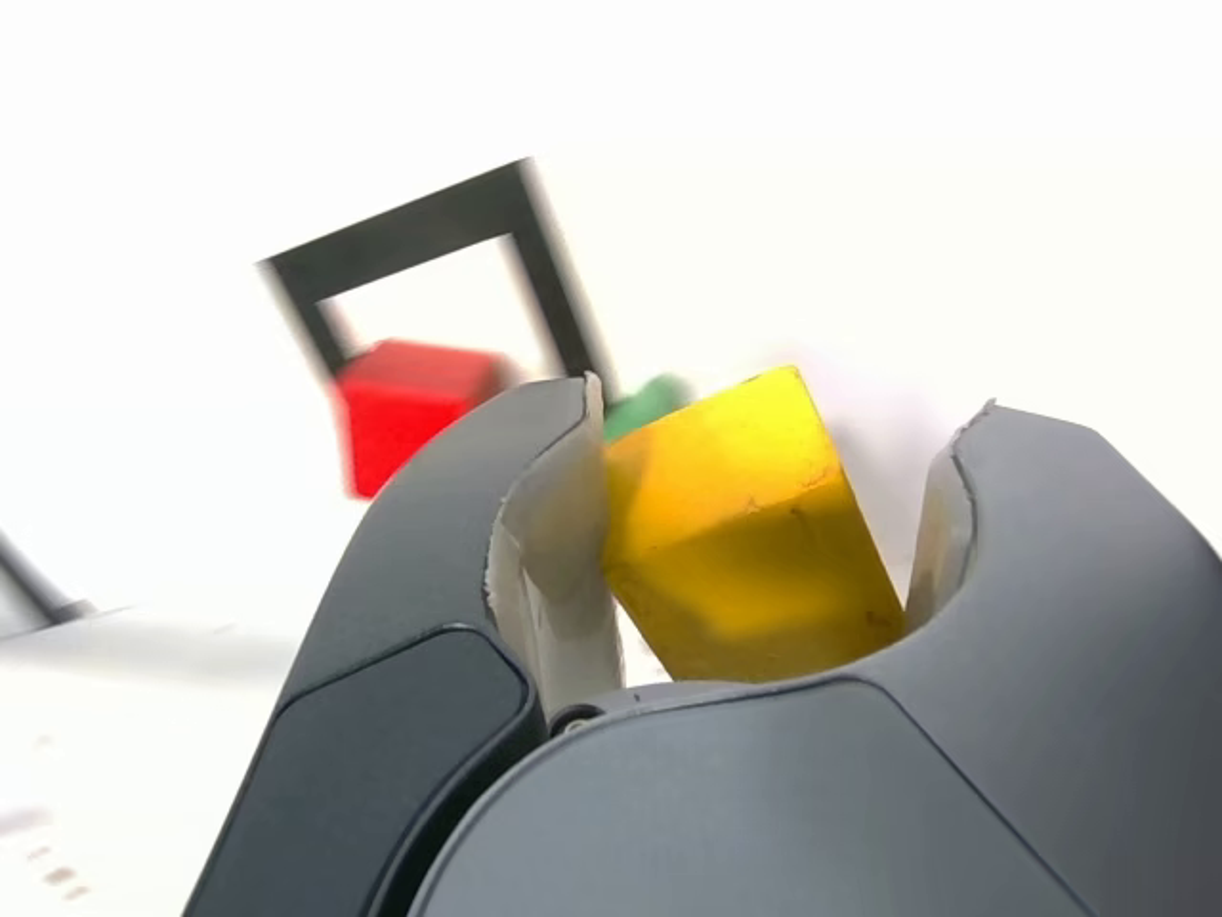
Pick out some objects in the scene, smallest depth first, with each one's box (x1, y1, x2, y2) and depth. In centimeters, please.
1. red cube: [338, 340, 508, 499]; 21.2 cm
2. black square frame: [265, 160, 613, 405]; 22.2 cm

